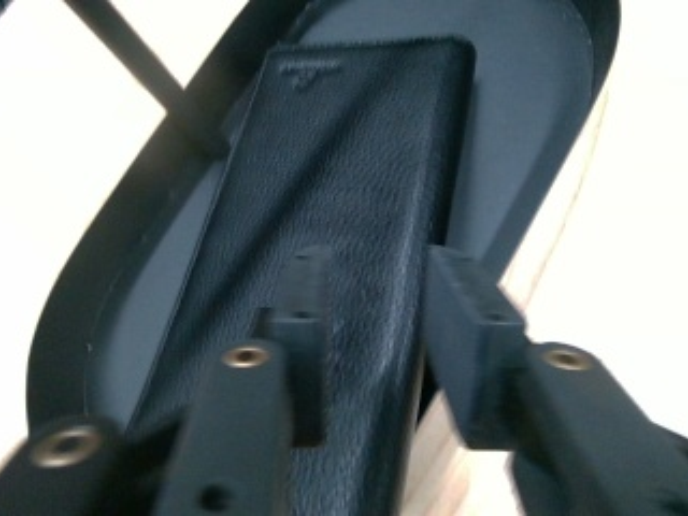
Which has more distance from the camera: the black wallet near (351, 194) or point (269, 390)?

black wallet near (351, 194)

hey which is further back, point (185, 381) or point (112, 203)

point (112, 203)

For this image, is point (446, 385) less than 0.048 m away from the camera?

No.

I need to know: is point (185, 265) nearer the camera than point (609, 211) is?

No.

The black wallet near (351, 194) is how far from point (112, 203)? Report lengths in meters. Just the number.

0.105

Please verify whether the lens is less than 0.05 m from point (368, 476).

No.

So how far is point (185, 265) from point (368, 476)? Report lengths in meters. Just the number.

0.129

